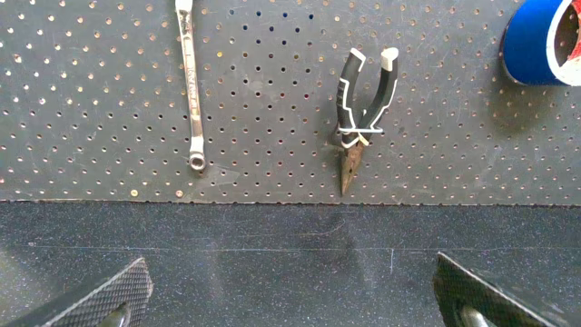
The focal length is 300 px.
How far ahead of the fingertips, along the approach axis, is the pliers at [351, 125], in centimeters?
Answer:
Roughly 21.1 cm.
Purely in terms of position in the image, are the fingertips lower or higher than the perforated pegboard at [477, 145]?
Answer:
Lower.
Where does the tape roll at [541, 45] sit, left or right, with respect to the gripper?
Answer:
Right.
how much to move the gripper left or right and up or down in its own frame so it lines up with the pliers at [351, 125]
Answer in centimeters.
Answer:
5.3 cm to the right, then 2.2 cm down.
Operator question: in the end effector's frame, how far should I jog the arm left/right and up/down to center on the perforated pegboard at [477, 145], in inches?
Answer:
8.3 in to the right, then 2.4 in down.
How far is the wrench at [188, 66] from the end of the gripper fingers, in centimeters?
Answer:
Roughly 25.0 cm.
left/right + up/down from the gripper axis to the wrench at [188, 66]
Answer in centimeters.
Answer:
10.9 cm to the left, then 3.1 cm up.
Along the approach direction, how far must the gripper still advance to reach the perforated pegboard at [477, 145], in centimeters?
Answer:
Roughly 26.4 cm.
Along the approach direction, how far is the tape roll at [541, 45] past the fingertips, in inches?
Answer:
Roughly 9.6 in.
